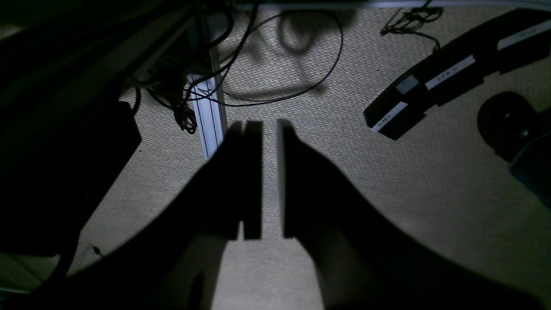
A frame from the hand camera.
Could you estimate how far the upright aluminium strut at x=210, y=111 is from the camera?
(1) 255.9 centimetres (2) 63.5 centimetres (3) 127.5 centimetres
(2)

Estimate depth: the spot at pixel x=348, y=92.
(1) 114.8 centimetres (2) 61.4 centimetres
(2)

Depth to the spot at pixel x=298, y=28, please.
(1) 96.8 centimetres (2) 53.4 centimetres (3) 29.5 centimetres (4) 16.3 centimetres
(2)

